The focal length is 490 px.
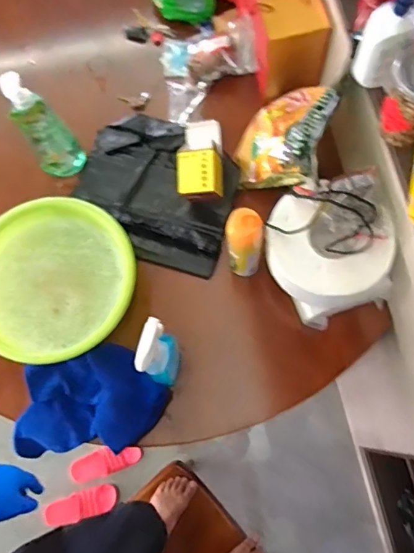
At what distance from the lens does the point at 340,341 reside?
0.983 metres

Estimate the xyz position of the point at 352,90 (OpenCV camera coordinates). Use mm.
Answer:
(290, -370, 968)

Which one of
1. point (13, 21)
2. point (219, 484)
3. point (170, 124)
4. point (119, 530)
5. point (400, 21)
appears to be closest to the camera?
point (119, 530)

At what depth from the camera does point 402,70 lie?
27.97 inches

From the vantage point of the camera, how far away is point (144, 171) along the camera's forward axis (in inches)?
43.23

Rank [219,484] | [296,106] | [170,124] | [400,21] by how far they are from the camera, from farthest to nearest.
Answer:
[219,484] > [170,124] > [296,106] > [400,21]

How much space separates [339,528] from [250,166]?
1.256 meters

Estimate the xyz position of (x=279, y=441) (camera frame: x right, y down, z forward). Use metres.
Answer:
(0.280, 0.640, 1.868)

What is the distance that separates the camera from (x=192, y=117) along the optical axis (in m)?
1.149

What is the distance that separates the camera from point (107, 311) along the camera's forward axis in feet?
3.132

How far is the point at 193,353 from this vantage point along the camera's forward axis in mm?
1156

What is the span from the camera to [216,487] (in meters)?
1.514

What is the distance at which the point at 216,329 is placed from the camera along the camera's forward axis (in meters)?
1.138

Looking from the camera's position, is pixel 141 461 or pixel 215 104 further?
pixel 141 461

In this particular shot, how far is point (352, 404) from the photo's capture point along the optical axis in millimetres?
1440

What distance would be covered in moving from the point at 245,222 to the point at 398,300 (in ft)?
1.172

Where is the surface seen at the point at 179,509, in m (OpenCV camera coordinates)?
(-0.065, 0.551, 1.144)

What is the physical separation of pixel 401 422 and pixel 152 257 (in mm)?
718

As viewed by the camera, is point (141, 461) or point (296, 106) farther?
point (141, 461)

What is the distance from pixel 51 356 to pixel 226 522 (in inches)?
23.15

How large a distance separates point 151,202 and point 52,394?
45.1 cm

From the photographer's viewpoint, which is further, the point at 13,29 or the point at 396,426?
the point at 13,29

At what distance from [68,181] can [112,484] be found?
0.949 meters
